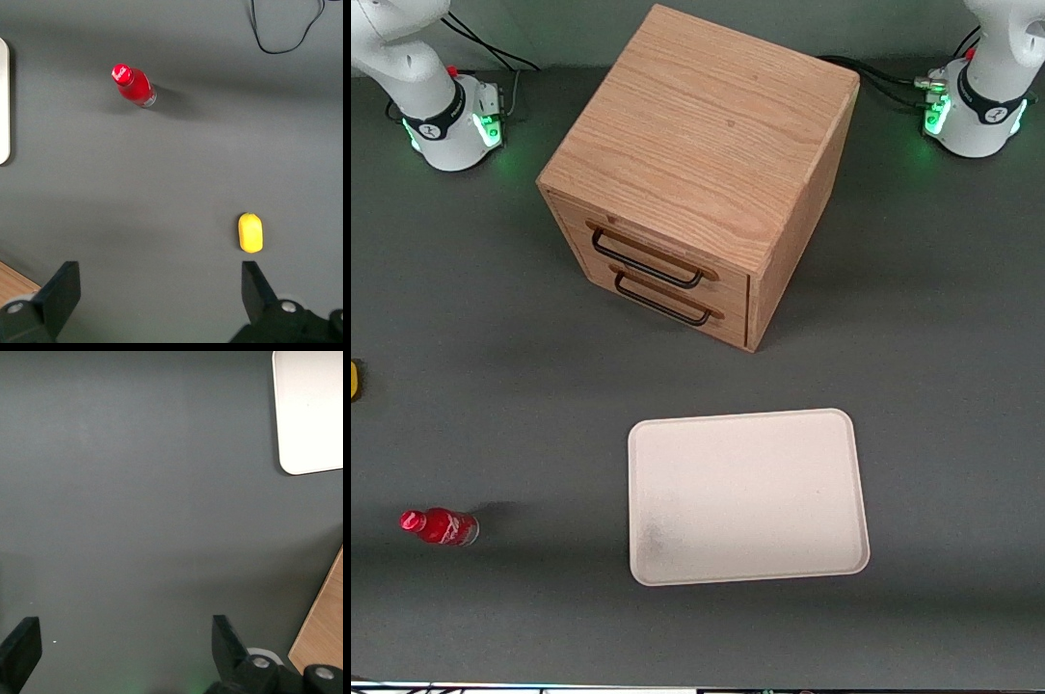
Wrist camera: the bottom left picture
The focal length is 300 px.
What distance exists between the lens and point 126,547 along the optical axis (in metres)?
0.644

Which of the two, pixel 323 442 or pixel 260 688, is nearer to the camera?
pixel 260 688

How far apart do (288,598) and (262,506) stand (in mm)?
223

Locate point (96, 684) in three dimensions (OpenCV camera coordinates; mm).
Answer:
(-182, 395, 698)

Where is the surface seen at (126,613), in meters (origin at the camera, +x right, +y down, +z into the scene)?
(-0.103, 0.209, 0.670)

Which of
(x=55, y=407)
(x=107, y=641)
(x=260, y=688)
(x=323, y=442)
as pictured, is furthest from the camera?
(x=107, y=641)

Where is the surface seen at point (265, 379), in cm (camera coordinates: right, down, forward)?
(18.7, -28.6, 60.5)

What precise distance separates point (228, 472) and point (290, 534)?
193mm

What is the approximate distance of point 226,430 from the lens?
0.617 meters

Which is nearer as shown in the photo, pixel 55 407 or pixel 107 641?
pixel 55 407

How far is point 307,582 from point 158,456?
434mm

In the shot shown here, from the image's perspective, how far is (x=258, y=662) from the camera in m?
0.105

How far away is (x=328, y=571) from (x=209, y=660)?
33.7 centimetres

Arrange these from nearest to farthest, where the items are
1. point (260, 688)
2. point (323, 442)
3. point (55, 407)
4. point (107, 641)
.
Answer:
point (260, 688)
point (55, 407)
point (323, 442)
point (107, 641)

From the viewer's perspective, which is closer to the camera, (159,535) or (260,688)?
(260,688)

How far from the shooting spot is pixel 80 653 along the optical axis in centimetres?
68.1

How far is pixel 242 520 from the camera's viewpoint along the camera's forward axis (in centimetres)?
65.1

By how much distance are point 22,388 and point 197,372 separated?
1.168ft

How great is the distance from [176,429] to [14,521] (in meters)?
0.403

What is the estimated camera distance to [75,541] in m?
0.633

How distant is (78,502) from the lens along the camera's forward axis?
2.033 ft

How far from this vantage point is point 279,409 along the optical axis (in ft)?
2.020

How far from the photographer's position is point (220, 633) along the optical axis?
0.430ft
